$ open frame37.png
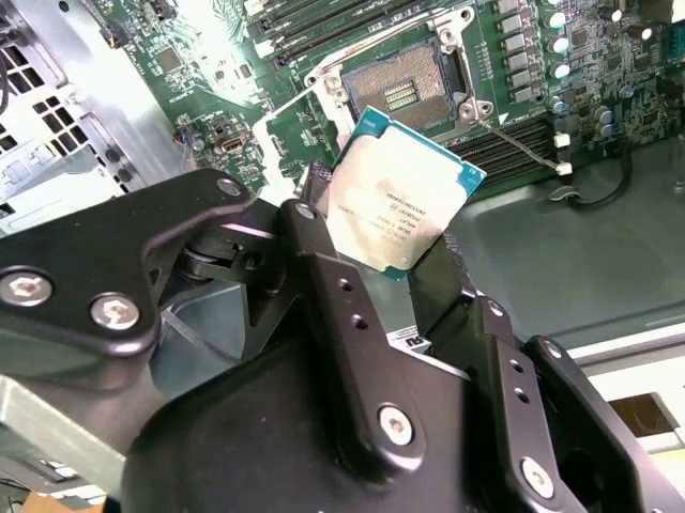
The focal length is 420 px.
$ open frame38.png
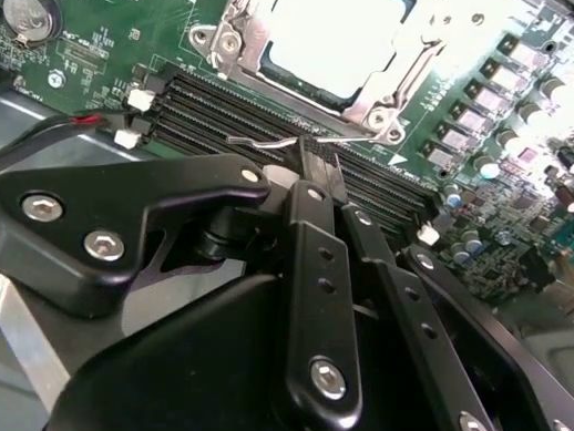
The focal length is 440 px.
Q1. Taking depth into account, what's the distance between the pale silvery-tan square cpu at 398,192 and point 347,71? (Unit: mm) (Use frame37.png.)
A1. about 141mm

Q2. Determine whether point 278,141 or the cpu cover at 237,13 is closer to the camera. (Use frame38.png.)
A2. the cpu cover at 237,13

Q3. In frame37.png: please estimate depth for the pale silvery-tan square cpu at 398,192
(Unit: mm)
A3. about 141mm

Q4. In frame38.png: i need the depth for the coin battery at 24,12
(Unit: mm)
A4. about 169mm

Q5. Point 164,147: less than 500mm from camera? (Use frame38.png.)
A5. yes

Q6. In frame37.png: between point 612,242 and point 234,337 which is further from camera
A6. point 234,337

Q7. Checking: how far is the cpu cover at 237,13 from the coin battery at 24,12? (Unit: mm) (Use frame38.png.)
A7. about 87mm

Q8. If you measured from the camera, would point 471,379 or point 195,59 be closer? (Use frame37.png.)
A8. point 471,379

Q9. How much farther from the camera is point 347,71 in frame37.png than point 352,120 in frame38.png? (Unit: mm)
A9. 64mm

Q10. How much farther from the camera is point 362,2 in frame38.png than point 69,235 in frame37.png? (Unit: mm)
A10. 90mm

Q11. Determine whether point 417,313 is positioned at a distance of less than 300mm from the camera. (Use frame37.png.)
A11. yes

